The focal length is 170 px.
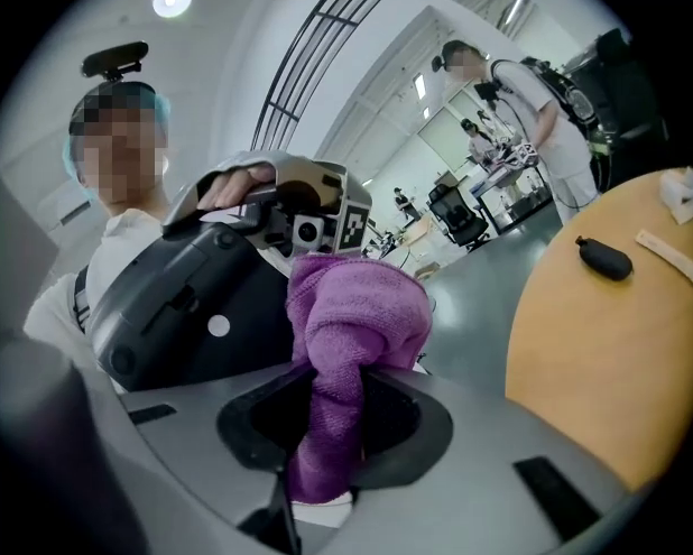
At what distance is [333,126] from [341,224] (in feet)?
8.212

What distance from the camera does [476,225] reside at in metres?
1.821

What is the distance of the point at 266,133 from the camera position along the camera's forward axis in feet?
6.732

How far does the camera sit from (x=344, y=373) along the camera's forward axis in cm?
8.5

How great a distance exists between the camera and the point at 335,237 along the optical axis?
0.160 m

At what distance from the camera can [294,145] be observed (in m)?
2.012

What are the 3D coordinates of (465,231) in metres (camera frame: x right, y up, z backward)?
(1.564, 0.597, -1.928)

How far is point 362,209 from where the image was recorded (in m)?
0.174

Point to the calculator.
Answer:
(186, 307)

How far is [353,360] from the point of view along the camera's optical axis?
0.086 m

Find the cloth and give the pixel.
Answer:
(354, 320)

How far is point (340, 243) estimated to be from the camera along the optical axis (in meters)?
0.166

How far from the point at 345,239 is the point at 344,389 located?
5.25 inches

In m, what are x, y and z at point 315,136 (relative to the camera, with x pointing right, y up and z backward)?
(-0.396, 1.896, -1.854)
